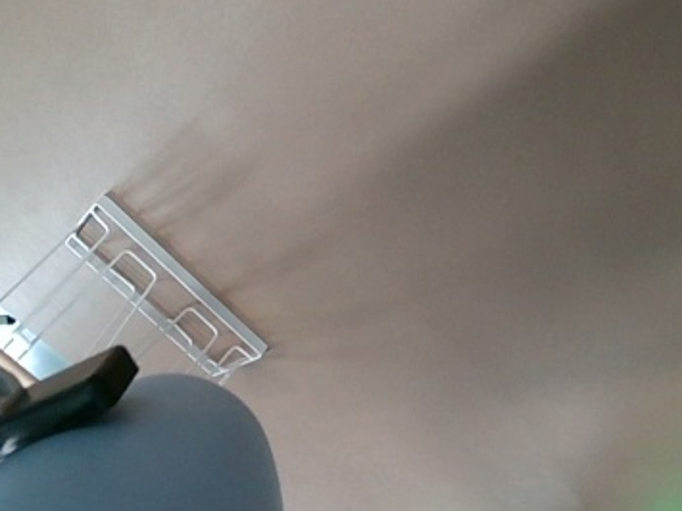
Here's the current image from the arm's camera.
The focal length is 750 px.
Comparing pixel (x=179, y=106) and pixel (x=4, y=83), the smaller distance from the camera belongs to pixel (x=179, y=106).
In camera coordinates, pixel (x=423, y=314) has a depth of 23.7 inches.
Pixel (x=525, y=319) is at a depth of 21.4 inches.
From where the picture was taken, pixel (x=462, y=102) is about 17.5 inches away.
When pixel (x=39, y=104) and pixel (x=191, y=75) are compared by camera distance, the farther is pixel (x=39, y=104).
